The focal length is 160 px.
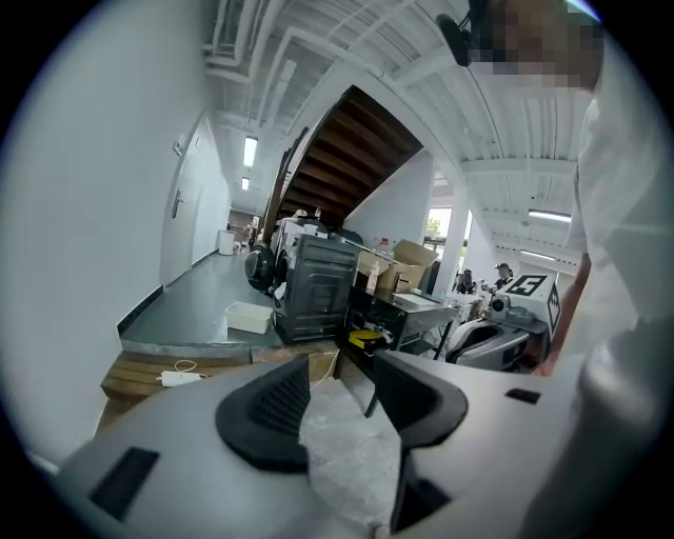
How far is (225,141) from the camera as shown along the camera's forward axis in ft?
6.996

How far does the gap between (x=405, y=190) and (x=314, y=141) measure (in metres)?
1.396

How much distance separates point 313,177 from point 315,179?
0.070 metres

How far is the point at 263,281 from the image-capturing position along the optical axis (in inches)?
58.43

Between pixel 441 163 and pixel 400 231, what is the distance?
3.786 ft

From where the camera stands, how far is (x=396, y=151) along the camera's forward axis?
6.306 feet

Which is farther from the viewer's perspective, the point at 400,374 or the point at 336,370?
the point at 336,370

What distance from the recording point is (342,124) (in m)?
1.445

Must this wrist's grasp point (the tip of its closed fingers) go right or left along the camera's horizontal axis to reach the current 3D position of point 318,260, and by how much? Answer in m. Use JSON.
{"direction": "left", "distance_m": 0.165}

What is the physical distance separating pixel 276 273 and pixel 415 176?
2210 mm

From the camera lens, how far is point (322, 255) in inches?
43.85

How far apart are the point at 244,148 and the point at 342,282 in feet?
9.322

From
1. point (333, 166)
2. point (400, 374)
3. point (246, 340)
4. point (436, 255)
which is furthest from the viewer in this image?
point (333, 166)

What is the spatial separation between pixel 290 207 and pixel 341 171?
109.5cm

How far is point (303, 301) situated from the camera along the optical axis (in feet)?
3.677

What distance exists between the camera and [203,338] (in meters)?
0.878

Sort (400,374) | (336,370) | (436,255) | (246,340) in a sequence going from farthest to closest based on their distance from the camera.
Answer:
(436,255) → (336,370) → (246,340) → (400,374)

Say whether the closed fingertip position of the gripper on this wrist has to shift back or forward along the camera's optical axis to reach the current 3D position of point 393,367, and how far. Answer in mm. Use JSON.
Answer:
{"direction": "back", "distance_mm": 33}

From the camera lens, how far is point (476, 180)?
2.067m

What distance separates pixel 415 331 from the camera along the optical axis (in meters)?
0.925

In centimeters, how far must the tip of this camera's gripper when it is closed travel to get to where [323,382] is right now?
139.1

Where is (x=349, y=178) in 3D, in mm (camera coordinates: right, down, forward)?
(130, -1506, 2311)

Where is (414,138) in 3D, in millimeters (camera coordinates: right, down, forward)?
(970, -1780, 1618)

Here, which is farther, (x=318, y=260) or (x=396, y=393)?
(x=318, y=260)

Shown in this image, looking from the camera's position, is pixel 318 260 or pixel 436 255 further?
pixel 436 255

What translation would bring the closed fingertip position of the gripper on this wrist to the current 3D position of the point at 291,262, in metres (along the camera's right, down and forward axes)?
(-0.349, -0.122, 0.948)

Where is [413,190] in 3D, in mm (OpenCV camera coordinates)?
(1009, -1157, 1958)
